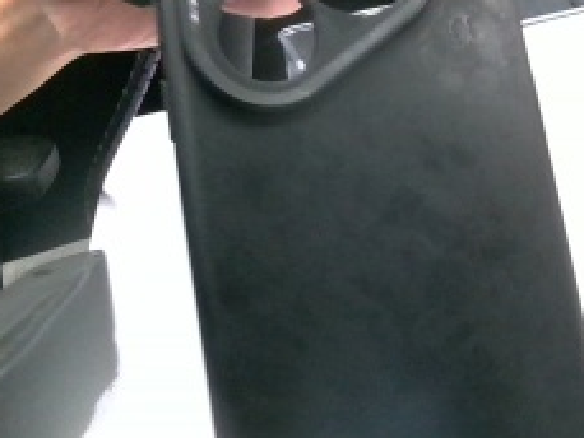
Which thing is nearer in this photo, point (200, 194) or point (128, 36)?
point (200, 194)

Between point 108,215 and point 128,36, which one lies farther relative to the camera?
point 108,215

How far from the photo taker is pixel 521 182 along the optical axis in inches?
3.86

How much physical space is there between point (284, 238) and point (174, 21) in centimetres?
3.8

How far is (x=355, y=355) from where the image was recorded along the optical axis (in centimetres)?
9.0

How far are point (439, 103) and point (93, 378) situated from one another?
7.7cm

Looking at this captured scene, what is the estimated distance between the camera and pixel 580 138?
1.048 feet

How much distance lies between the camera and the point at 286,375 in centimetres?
8.8

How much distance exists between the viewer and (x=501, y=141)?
0.098 metres

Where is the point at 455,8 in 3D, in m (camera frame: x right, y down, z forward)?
(0.030, -0.038, 0.100)

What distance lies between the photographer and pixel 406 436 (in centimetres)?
9.0

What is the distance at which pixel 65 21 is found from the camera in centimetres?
21.3

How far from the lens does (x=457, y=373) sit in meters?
0.092

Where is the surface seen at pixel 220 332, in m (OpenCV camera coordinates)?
(-0.011, 0.018, 0.087)

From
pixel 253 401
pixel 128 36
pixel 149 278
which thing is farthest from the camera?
pixel 149 278

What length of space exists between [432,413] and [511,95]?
0.193 ft

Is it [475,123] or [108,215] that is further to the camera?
[108,215]

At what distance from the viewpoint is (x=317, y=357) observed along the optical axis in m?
0.089

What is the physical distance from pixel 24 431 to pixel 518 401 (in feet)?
0.254

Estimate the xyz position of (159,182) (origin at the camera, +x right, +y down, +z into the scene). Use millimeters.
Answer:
(-90, -25, 386)

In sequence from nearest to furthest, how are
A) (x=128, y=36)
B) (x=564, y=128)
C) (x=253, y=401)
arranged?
(x=253, y=401) < (x=128, y=36) < (x=564, y=128)

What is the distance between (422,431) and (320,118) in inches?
2.15

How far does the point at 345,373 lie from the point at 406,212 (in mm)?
28
